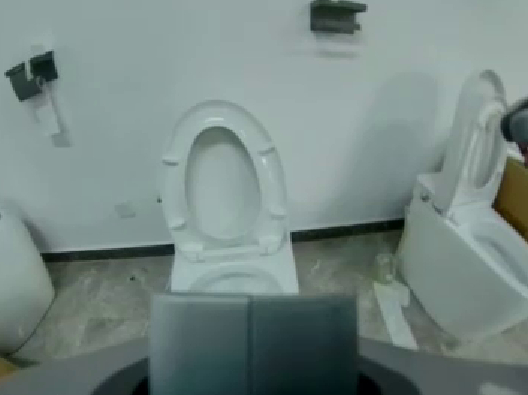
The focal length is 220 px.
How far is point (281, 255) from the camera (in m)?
0.681
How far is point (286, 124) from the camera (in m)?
0.831
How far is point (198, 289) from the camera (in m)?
0.646
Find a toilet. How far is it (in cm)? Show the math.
Pixel: (222, 193)
Edge pixels: (161, 207), (286, 193)
Apparent span = √((286 - 161)² + (207 - 193)²) = 126 px
True span ≈ 34.3 cm
Depth = focal length · true span / apparent span = 220 · 34.3 / 126 = 59.9 cm
